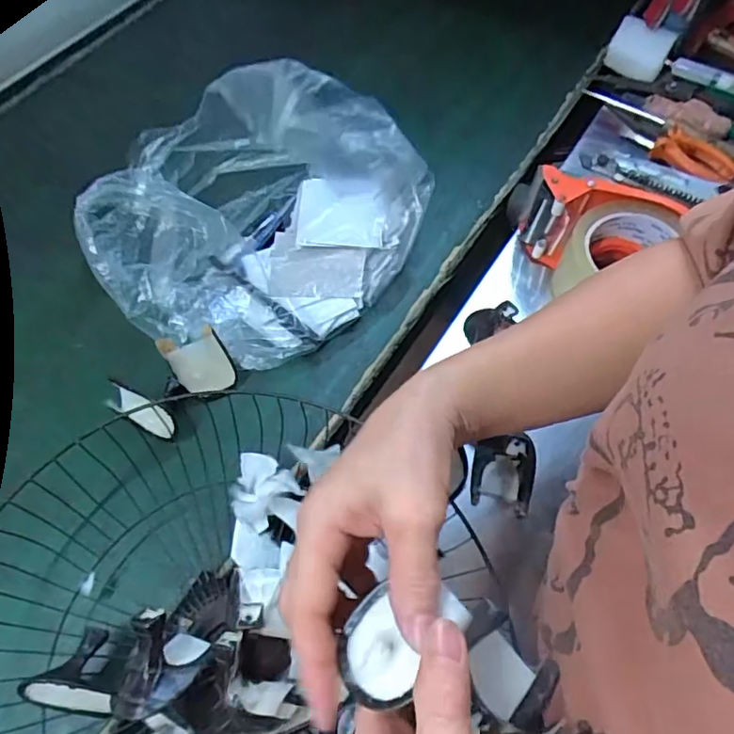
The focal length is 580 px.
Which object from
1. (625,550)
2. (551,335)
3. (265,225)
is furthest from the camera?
(265,225)

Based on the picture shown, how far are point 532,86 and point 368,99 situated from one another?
1.554 ft

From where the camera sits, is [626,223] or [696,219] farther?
[626,223]

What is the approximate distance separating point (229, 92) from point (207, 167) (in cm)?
11.9

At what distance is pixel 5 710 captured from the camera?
0.37m

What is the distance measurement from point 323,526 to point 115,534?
238mm

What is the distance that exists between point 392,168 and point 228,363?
23.5 cm

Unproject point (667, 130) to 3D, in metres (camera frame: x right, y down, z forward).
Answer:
(0.329, -0.259, 0.632)

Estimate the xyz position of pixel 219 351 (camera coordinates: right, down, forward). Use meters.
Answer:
(-0.124, -0.013, 0.485)

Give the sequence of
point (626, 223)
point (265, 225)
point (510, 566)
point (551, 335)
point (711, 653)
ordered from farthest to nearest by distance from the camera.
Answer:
1. point (265, 225)
2. point (626, 223)
3. point (510, 566)
4. point (551, 335)
5. point (711, 653)

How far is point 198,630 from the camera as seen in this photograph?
392mm

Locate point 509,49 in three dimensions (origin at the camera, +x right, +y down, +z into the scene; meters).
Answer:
(0.201, -0.448, 0.813)

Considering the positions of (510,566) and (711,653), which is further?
(510,566)

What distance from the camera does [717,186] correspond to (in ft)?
1.92

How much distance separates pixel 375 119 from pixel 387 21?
0.50m

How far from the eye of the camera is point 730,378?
18.2cm

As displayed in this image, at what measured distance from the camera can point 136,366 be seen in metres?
0.52

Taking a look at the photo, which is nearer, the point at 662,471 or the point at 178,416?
the point at 662,471

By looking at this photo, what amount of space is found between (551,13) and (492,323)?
55.8cm

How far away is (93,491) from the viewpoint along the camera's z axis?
428 mm

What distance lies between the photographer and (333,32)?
91.9cm

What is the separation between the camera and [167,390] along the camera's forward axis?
49.4cm

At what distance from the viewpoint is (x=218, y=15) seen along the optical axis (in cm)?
80.5
